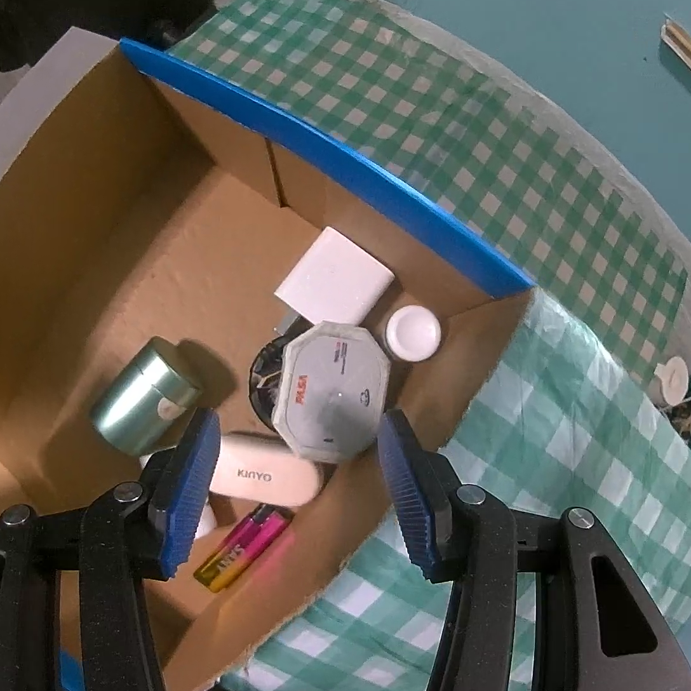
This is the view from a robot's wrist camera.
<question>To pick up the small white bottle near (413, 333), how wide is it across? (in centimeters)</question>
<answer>2.8 centimeters.</answer>
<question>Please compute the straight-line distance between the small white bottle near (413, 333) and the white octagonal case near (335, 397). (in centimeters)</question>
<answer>4.8 centimeters.</answer>
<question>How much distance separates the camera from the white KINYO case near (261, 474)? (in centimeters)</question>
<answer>20.0 centimeters.</answer>
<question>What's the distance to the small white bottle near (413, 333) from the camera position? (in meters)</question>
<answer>0.182 meters.</answer>
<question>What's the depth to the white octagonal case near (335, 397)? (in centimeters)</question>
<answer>18.2 centimeters.</answer>
